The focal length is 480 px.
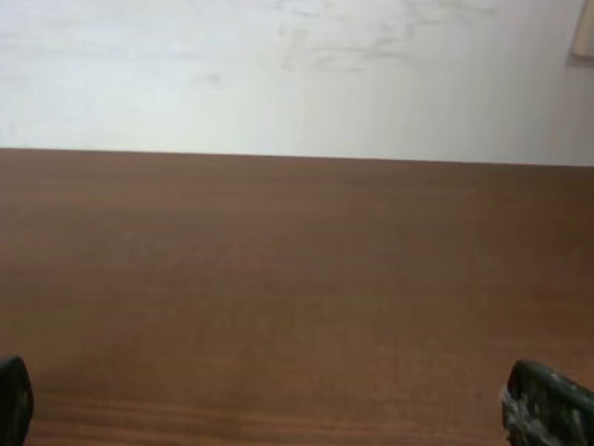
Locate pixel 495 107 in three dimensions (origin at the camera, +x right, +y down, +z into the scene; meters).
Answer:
(0.242, -0.141, 0.599)

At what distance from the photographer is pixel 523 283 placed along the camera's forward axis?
0.417m

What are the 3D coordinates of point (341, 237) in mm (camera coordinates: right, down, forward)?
(42, 14, 464)

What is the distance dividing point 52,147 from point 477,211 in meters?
0.526

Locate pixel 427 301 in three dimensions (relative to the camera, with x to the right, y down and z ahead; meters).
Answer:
(0.103, 0.062, 0.390)

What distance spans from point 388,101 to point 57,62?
403 millimetres

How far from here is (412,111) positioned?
60.0 centimetres

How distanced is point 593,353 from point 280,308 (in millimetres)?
223

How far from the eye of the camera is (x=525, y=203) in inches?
21.47

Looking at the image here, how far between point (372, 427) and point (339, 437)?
0.84 inches

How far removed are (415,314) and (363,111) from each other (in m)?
0.305

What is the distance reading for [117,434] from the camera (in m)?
0.270

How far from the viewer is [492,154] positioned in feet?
2.071

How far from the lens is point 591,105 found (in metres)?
0.602

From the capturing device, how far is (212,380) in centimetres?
30.8

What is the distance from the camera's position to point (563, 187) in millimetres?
585

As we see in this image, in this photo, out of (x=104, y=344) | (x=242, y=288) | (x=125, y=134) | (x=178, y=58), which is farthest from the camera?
(x=125, y=134)

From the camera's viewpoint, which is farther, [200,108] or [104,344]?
[200,108]

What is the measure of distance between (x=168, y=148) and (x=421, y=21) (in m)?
0.341

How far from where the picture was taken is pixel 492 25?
552mm

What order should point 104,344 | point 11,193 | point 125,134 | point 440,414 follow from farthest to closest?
point 125,134 → point 11,193 → point 104,344 → point 440,414

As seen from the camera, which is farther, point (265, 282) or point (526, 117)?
point (526, 117)

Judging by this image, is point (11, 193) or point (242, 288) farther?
point (11, 193)
